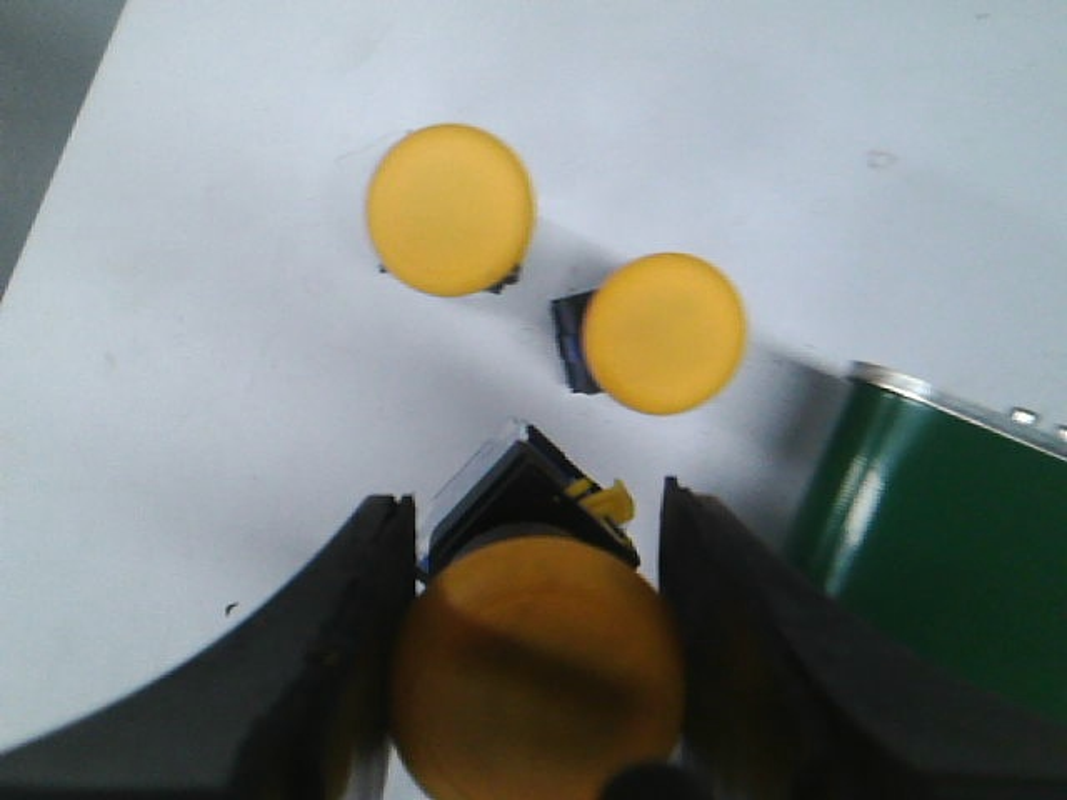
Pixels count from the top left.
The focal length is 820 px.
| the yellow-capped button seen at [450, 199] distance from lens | 18 cm. |
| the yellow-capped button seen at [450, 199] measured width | 4 cm. |
